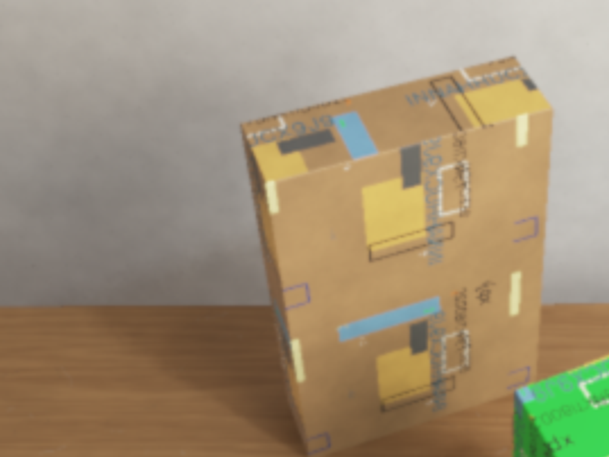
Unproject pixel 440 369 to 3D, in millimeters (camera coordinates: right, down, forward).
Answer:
(100, 105, 863)

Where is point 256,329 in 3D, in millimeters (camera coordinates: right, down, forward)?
(-39, 83, 989)

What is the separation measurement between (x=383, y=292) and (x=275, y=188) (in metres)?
0.132

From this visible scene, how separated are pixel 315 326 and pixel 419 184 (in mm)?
128

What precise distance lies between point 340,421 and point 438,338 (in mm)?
98

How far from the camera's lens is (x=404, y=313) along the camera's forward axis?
2.651 ft

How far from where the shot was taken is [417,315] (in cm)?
81.4

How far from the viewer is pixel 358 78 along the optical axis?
106.0 centimetres

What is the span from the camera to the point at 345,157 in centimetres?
70.4

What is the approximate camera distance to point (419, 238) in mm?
763

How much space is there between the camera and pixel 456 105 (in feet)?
2.393

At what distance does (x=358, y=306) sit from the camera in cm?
78.9

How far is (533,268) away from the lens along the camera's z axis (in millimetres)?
817
